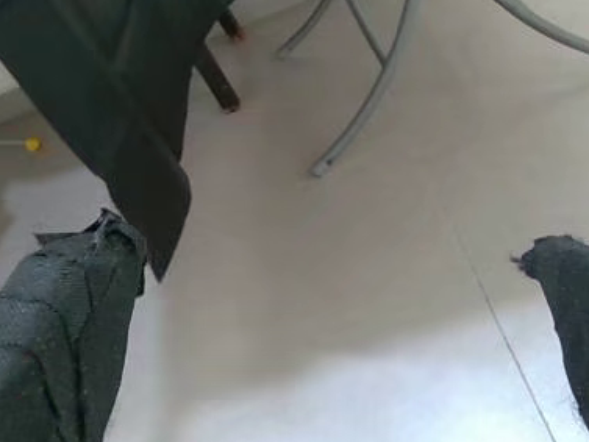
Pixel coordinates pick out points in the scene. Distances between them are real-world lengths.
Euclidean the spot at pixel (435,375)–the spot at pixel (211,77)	772mm.
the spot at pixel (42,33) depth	598mm.
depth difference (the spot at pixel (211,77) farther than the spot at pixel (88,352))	1212mm.
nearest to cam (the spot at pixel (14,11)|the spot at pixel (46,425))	The spot at pixel (46,425).
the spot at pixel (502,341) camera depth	802mm.
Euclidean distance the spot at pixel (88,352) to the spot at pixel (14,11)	579mm.
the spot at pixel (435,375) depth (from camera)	806mm.
